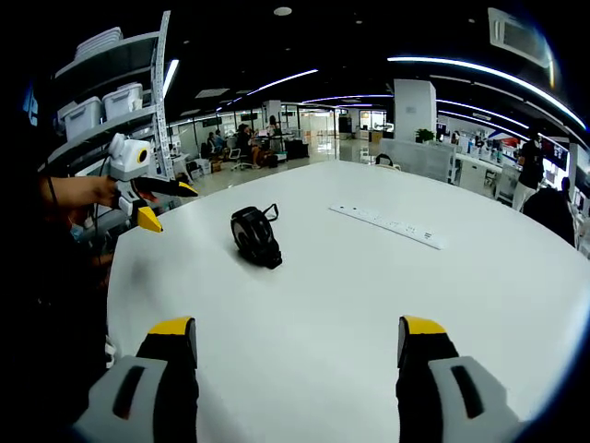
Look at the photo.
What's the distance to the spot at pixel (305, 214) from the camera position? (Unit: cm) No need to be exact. 48 centimetres.
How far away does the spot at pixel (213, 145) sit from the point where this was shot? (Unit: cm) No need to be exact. Approximately 510 centimetres.
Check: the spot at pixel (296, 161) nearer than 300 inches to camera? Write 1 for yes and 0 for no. 1
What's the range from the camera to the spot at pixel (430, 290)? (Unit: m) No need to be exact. 0.23 metres.
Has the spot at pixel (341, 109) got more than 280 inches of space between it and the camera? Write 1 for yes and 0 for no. 0
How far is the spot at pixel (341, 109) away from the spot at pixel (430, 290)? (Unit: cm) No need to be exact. roughly 647 centimetres
